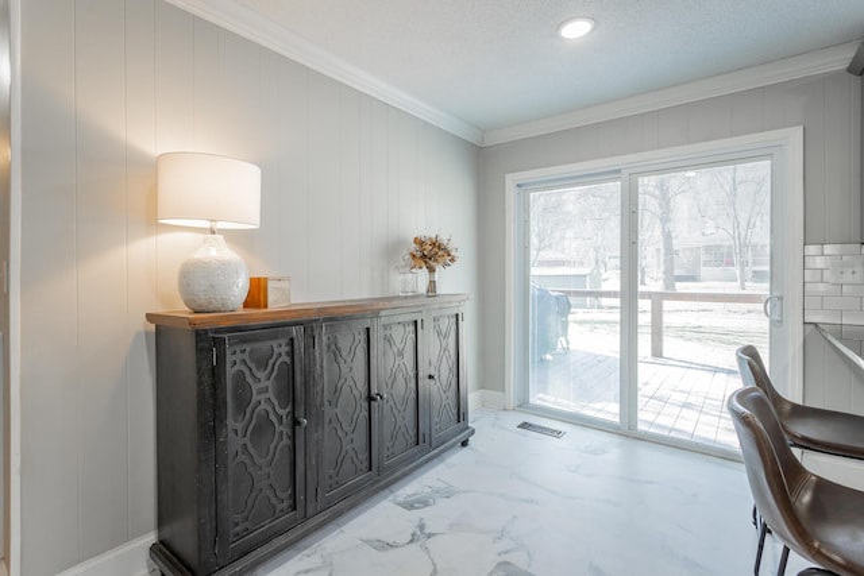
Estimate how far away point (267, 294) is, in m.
2.010
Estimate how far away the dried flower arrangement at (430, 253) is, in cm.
306.4
